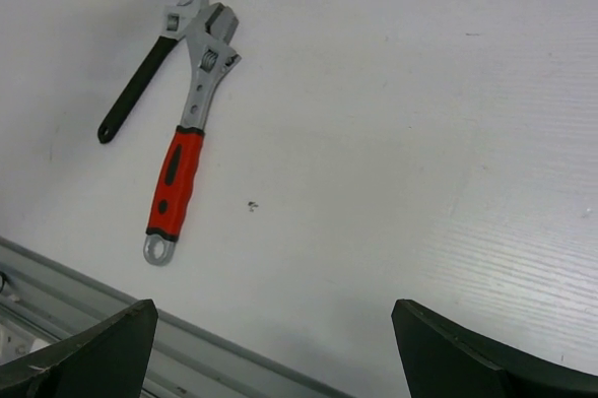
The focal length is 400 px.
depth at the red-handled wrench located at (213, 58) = 36.9 centimetres
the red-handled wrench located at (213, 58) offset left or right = Left 5.5 centimetres
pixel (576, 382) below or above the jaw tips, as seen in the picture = Below
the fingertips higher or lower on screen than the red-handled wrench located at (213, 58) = Lower
